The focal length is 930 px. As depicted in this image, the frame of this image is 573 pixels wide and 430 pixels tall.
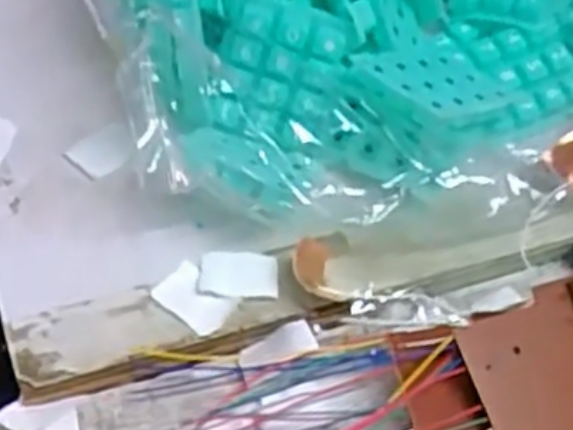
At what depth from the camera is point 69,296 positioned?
0.34 m

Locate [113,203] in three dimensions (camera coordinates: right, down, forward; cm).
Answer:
(-6.8, -0.4, 36.4)

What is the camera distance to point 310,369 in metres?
0.33

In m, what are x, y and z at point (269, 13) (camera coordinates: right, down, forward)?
(-0.007, -0.078, 0.373)

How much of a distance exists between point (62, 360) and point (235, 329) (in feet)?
0.21

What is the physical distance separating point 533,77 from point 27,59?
21.7 centimetres

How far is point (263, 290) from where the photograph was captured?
34.2cm

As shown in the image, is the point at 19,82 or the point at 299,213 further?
the point at 19,82

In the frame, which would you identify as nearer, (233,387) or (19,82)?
(233,387)

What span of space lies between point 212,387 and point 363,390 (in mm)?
55

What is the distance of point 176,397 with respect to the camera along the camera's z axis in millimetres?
329

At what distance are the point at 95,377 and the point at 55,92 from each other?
5.25 inches

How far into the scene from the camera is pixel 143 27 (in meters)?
0.35

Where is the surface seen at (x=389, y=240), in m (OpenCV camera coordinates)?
(0.040, 0.011, 0.364)

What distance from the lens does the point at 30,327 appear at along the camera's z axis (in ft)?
1.08

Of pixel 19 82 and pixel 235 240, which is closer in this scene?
pixel 235 240

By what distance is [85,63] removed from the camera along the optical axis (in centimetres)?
40.0

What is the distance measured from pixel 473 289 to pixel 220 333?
104mm

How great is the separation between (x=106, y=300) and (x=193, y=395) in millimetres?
48

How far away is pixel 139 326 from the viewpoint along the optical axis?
0.33 meters

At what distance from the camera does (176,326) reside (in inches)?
13.07
